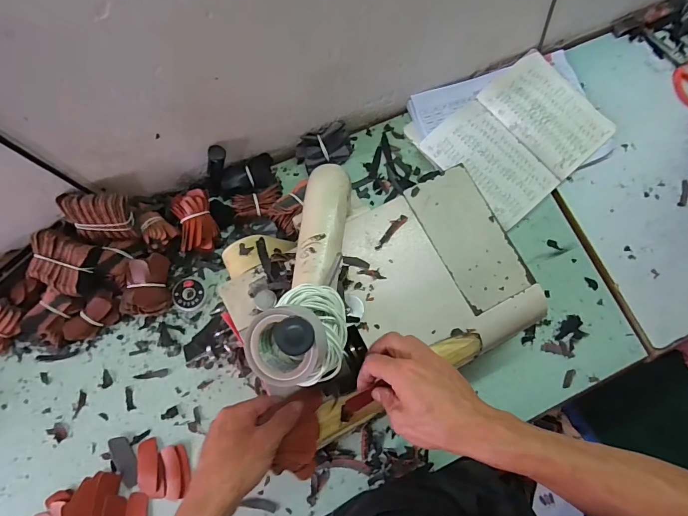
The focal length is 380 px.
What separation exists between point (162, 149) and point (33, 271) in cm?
23.3

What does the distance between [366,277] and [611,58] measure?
63.5 cm

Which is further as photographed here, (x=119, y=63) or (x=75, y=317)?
(x=75, y=317)

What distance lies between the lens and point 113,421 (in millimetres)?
532

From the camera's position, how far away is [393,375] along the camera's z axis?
33.4cm

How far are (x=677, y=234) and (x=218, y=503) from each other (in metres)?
0.76

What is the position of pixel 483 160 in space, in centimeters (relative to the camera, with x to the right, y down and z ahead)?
(22.6, -15.4, 61.6)

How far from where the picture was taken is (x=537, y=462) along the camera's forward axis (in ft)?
0.89

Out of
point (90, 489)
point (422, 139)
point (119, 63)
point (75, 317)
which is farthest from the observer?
point (422, 139)

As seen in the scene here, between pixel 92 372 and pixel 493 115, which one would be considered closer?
pixel 92 372

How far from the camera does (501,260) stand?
17.96 inches

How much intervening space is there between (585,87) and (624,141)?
0.12 m

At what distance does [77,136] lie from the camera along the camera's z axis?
0.45 metres

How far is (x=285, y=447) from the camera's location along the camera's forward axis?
37.1 cm

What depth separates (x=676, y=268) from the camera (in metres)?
0.58

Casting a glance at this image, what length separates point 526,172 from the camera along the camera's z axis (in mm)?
614

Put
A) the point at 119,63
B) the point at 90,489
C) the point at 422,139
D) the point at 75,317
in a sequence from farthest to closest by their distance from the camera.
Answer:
the point at 422,139, the point at 75,317, the point at 90,489, the point at 119,63

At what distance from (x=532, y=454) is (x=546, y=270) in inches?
15.54

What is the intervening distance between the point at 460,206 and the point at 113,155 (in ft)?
1.44

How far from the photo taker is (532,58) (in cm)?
66.5

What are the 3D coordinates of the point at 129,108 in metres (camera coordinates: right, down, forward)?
(-0.233, -0.161, 0.443)

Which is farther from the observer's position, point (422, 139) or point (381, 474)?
point (422, 139)

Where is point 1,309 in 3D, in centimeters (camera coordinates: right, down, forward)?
(-46.8, 7.4, 53.9)
